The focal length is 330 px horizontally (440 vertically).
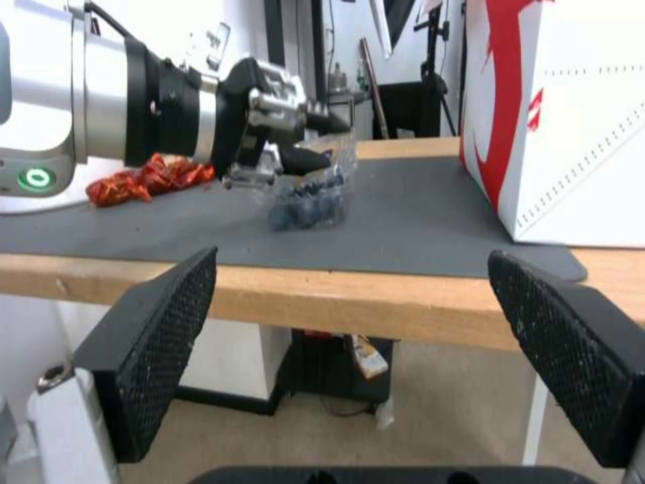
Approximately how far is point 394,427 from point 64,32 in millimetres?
1166

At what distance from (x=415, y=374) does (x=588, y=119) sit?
119.5 cm

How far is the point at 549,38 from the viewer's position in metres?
0.220

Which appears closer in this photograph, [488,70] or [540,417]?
[488,70]

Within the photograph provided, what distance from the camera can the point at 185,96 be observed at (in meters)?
0.238

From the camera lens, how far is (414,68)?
102.33 inches

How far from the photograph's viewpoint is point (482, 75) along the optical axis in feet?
1.071

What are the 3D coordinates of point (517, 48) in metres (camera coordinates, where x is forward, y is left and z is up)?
(0.250, -0.149, 0.113)

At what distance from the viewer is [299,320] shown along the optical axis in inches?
9.31

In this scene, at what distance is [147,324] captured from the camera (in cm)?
7.9

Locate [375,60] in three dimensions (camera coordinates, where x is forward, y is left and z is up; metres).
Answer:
(2.646, -0.420, 1.121)

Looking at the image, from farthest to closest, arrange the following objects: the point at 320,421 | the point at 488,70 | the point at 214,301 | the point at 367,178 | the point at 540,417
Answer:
1. the point at 320,421
2. the point at 540,417
3. the point at 367,178
4. the point at 488,70
5. the point at 214,301

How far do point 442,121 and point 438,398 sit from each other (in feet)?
5.120

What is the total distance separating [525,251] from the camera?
0.825 feet

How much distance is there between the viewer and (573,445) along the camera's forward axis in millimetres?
1027

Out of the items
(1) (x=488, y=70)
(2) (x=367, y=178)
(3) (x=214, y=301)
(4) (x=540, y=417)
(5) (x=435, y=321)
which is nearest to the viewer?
(5) (x=435, y=321)

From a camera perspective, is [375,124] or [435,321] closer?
[435,321]

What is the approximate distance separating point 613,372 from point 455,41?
8.612 feet

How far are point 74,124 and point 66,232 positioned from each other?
24.7cm

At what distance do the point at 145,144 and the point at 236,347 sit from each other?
3.446ft

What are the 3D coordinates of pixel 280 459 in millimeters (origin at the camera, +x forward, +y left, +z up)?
(1063, 143, -528)

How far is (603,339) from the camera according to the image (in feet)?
0.237

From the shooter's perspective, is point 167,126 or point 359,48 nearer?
point 167,126
